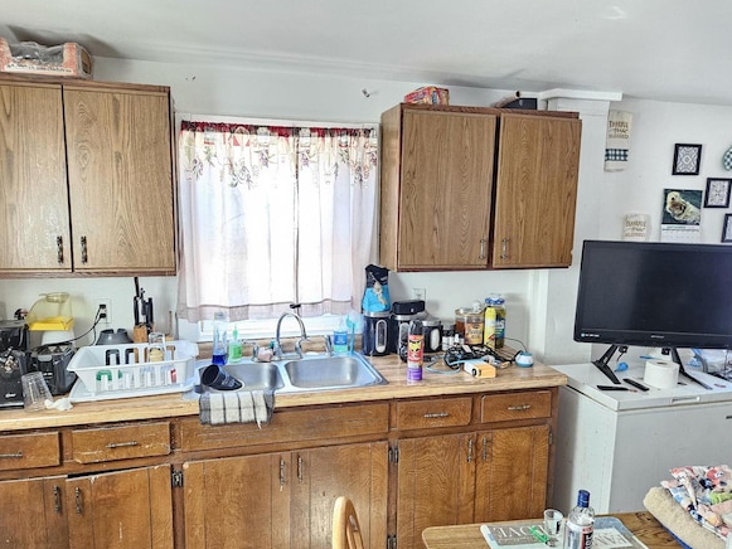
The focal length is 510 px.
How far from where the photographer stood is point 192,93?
2.50m

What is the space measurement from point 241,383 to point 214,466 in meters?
0.37

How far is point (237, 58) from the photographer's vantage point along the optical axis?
2428 mm

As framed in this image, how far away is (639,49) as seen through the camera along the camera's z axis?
221cm

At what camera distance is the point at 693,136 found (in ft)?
10.7

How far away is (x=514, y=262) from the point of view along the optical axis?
2.65 m

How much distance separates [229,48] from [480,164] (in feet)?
4.20

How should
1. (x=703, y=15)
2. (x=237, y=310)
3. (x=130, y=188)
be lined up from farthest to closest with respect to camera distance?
1. (x=237, y=310)
2. (x=130, y=188)
3. (x=703, y=15)

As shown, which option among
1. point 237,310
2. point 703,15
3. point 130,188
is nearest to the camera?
point 703,15

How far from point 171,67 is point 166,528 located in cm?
206

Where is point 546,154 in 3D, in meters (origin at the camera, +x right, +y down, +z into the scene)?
(0.91, -0.61, 2.62)

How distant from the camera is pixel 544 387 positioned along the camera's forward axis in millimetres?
2400

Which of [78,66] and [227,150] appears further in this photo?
[227,150]

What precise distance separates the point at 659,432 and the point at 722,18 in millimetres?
1736

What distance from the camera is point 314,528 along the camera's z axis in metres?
2.19

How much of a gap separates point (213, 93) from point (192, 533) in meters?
1.99

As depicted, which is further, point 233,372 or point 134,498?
point 233,372

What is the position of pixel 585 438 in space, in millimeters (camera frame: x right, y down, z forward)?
(1074, 806, 2510)

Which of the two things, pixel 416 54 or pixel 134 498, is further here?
pixel 416 54

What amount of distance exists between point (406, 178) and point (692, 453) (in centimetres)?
190

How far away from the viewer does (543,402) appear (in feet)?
7.89

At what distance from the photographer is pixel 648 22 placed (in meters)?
1.89

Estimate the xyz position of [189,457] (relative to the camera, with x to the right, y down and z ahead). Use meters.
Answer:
(-0.70, 0.73, 2.02)
